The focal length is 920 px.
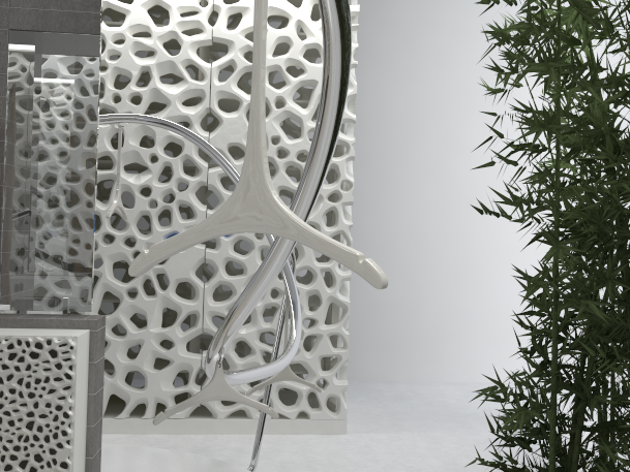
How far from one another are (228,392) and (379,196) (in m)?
5.68

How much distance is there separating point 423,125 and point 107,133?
11.2ft

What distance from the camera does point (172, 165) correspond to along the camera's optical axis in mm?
6312

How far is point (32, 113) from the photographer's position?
13.3 feet

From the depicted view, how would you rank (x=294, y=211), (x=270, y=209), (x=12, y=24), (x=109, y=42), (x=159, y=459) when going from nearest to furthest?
(x=270, y=209) < (x=294, y=211) < (x=12, y=24) < (x=159, y=459) < (x=109, y=42)

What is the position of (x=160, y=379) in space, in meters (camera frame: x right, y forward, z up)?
(-1.03, 6.31, -0.97)

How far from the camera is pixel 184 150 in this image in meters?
6.31

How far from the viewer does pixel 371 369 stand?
8.65 meters

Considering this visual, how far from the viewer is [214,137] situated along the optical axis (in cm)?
632

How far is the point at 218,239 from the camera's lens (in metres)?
6.34

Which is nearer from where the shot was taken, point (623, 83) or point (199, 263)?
point (623, 83)

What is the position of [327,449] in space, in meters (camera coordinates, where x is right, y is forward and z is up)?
(0.08, 5.91, -1.37)

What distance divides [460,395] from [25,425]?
497 centimetres

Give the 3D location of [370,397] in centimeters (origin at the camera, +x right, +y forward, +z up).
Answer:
(48, 782, -137)

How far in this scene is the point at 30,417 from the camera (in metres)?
3.68

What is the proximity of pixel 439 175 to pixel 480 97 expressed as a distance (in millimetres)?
850

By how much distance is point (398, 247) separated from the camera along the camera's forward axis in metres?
8.66

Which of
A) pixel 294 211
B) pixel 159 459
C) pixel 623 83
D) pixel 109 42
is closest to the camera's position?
pixel 294 211

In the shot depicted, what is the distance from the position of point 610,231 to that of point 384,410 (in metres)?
3.89

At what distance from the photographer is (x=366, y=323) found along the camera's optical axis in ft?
28.4

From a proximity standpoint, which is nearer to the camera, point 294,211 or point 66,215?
point 294,211

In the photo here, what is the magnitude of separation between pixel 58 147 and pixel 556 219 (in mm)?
2130

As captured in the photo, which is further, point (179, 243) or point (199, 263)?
point (199, 263)
